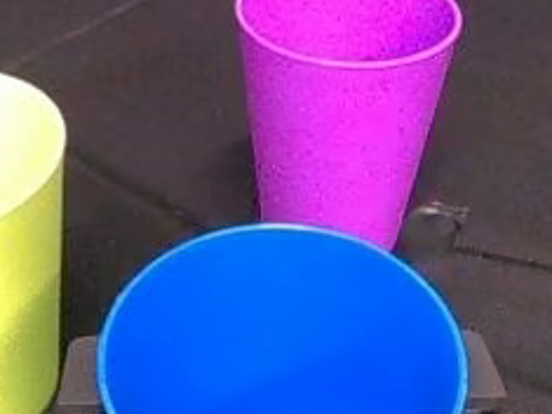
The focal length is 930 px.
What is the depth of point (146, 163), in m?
0.34
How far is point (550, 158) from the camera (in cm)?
33.7
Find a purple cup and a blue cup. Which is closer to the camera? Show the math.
Purple cup: at (346, 41), depth ≈ 30.5 cm
Blue cup: at (285, 375), depth ≈ 19.0 cm
Comparison: 19.0 < 30.5
Answer: blue cup
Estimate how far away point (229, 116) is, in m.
0.36
